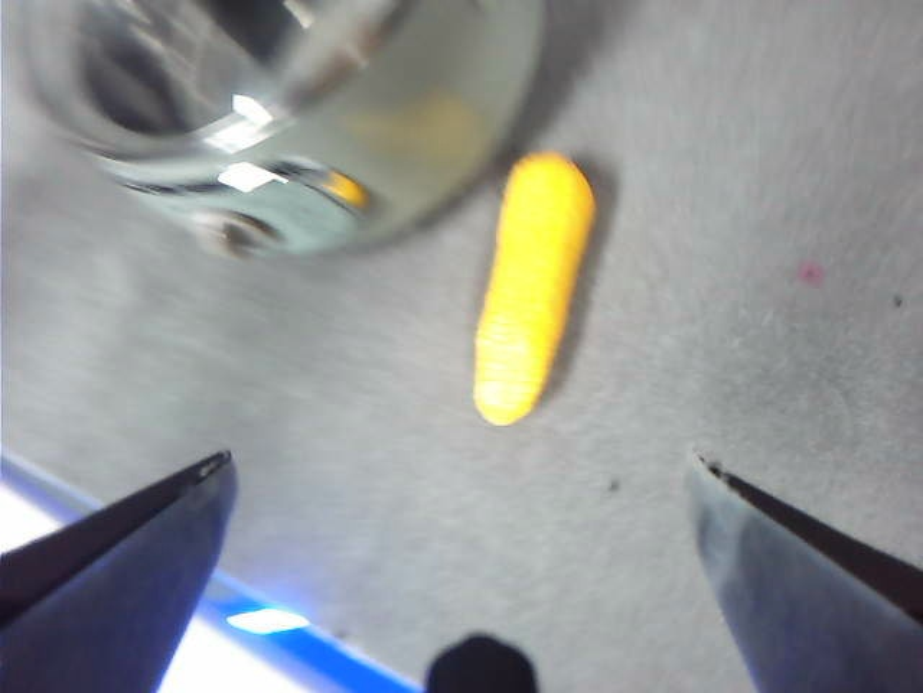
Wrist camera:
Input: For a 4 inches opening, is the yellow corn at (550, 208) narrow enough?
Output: yes
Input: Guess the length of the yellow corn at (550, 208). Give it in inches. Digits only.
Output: 5.2
